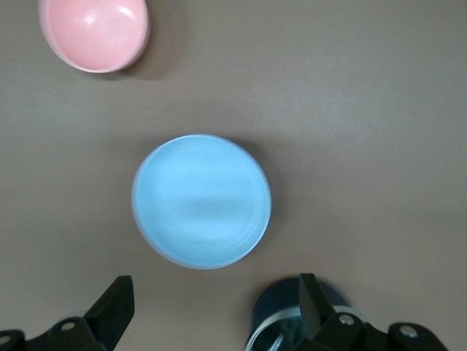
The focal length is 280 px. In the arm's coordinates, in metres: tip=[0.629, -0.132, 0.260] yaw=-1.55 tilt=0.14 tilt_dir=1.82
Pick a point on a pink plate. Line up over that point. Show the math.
Pink plate: pixel (98, 36)
Spot straight below the gripper: (250, 191)
Offset right in the picture: about -0.215 m
Offset up in the picture: about 0.224 m
Picture right, in the arm's axes = (cos(yaw), sin(yaw)) = (cos(-1.55), sin(-1.55)) = (0.021, -1.000)
Picture up, in the arm's axes = (-sin(yaw), cos(yaw)) = (1.000, 0.021)
Move = offset right * picture right + offset up * picture up = -0.215 * (0.021, -1.000) + 0.224 * (1.000, 0.021) = (0.219, 0.220) m
Target = tip + move = (0.629, -0.132) + (0.219, 0.220) = (0.848, 0.088) m
Length of the move = sqrt(0.219^2 + 0.220^2) = 0.310 m
Lined up already (within 0.02 m)? 0.310 >= 0.02, so no
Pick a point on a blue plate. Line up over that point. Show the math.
Blue plate: pixel (201, 195)
Spot straight below the gripper: (250, 191)
Offset right in the picture: about -0.074 m
Offset up in the picture: about -0.008 m
Picture right, in the arm's axes = (cos(yaw), sin(yaw)) = (cos(-1.55), sin(-1.55)) = (0.021, -1.000)
Picture up, in the arm's axes = (-sin(yaw), cos(yaw)) = (1.000, 0.021)
Move = offset right * picture right + offset up * picture up = -0.074 * (0.021, -1.000) + (-0.008) * (1.000, 0.021) = (-0.010, 0.074) m
Target = tip + move = (0.629, -0.132) + (-0.010, 0.074) = (0.619, -0.058) m
Length of the move = sqrt((-0.010)^2 + 0.074^2) = 0.075 m
Lined up already (within 0.02 m)? 0.075 >= 0.02, so no
